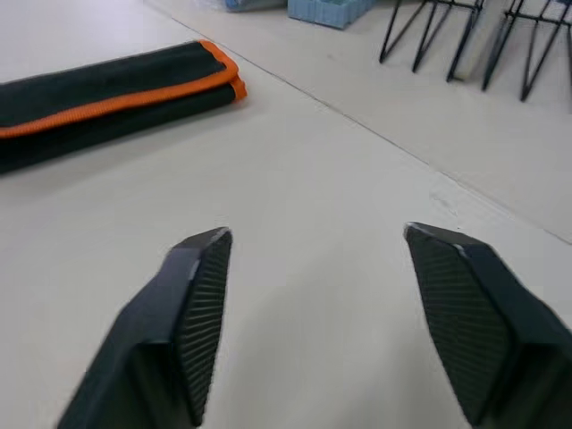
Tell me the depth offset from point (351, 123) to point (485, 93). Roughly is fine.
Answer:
Around 4 centimeters deeper.
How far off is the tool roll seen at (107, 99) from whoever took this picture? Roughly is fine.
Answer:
The depth is 21 centimeters.
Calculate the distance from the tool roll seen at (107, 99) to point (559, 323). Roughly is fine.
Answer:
Approximately 24 centimeters.
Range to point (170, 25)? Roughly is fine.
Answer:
34 centimeters from the camera.
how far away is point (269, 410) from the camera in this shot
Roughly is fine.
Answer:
Looks like 9 centimeters.
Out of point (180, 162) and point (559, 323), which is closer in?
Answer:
Point (559, 323), by the look of it.
